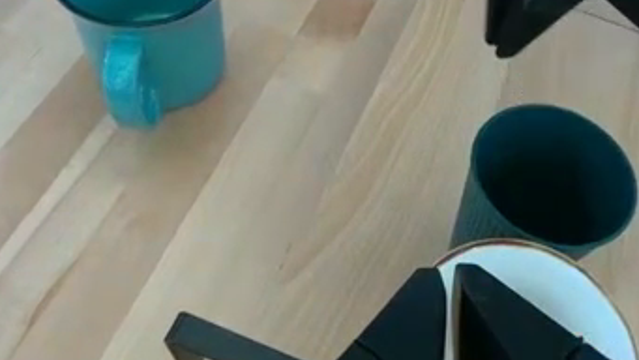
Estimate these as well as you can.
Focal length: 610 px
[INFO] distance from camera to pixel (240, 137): 46.7 cm
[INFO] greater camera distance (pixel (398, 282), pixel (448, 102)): Pixel (448, 102)
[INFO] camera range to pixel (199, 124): 47.1 cm
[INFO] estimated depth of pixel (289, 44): 52.2 cm
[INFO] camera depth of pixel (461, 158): 41.7 cm
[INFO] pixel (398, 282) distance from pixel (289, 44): 24.7 cm
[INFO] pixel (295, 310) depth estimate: 35.1 cm
